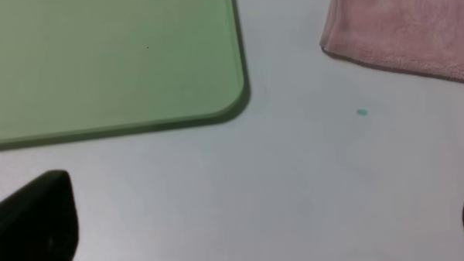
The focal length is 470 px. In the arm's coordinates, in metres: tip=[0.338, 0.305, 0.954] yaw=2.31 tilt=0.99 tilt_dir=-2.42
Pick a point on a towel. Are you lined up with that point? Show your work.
Towel: pixel (413, 7)
Spot straight below the gripper: below the image
Gap right in the image ~ 0.160 m
Gap up in the image ~ 0.266 m
Image right, in the arm's axes = (cos(yaw), sin(yaw)) = (cos(2.31), sin(2.31)) = (-0.674, 0.739)
Image up, in the arm's axes = (-sin(yaw), cos(yaw)) = (-0.739, -0.674)
Move = gap right * image right + gap up * image up = 0.160 * (-0.674, 0.739) + 0.266 * (-0.739, -0.674) = (-0.304, -0.061) m
New position = tip + move = (0.338, 0.305) + (-0.304, -0.061) = (0.034, 0.244) m
Distance to move = sqrt((-0.304)**2 + (-0.061)**2) = 0.310 m
Lined up (within 0.02 m)? 0.310 >= 0.02, so no
